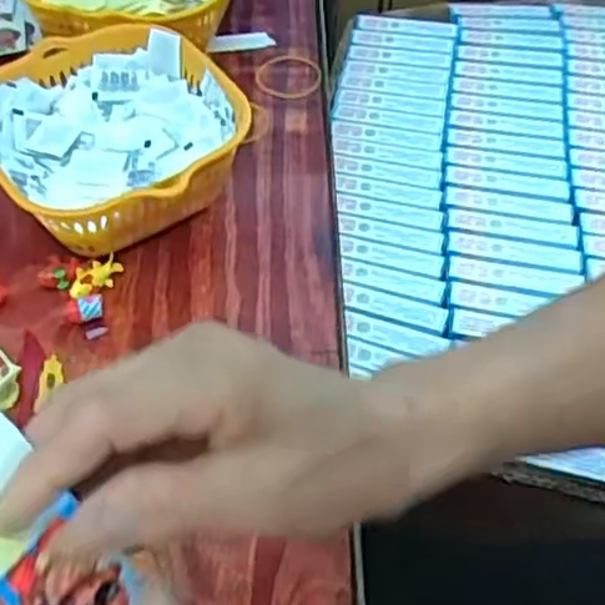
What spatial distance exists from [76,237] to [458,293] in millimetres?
268

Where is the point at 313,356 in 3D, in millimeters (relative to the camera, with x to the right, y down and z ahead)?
(5, 27, 424)

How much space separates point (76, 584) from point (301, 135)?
346 millimetres

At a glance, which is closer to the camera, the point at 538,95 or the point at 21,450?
the point at 21,450

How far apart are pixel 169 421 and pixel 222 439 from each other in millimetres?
17

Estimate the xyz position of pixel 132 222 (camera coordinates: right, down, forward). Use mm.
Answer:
(-89, -42, 431)

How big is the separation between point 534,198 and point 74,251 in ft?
1.16

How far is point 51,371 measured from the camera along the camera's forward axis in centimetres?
40.8

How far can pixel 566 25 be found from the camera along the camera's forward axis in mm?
770

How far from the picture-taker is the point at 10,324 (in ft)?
1.41

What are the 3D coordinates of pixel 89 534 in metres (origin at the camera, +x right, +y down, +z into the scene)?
(-0.060, 0.065, 0.232)

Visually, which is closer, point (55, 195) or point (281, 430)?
point (281, 430)

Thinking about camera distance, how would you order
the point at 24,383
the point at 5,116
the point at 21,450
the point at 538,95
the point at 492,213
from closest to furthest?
1. the point at 21,450
2. the point at 24,383
3. the point at 5,116
4. the point at 492,213
5. the point at 538,95

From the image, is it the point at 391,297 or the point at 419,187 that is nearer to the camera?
the point at 391,297

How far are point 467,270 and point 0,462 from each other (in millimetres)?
406

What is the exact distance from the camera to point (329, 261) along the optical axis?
0.46m

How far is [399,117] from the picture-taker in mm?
688

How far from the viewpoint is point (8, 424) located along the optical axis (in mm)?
243

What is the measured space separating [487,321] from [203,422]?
35.4 centimetres

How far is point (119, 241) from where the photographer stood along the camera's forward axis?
1.450 feet

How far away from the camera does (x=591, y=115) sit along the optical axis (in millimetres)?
696

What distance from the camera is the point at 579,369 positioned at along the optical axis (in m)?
0.30

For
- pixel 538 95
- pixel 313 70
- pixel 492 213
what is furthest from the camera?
pixel 538 95
